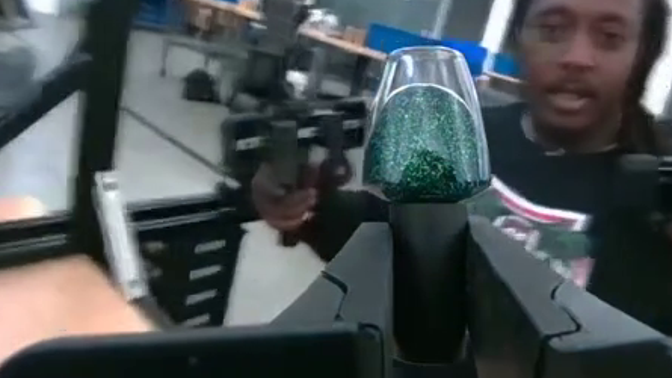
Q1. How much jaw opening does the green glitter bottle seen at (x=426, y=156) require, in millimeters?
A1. 23 mm

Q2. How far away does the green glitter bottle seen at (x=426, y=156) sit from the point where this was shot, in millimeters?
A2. 95 mm

